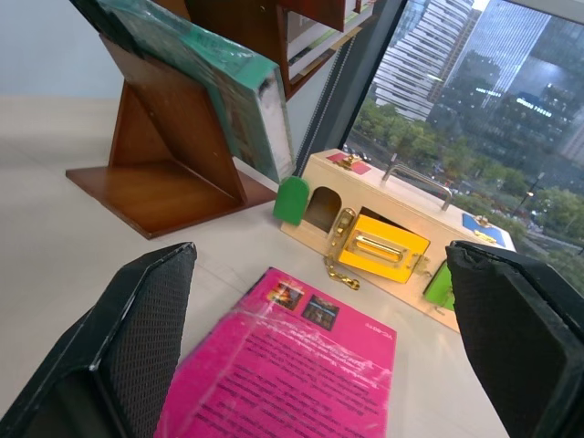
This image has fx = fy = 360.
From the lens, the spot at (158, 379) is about 7.5 cm away.
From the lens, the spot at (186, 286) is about 9.7 cm away.
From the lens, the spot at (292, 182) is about 44.9 cm away.
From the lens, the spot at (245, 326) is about 29.7 cm away.
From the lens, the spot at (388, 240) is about 42.3 cm away.
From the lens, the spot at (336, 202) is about 46.0 cm away.
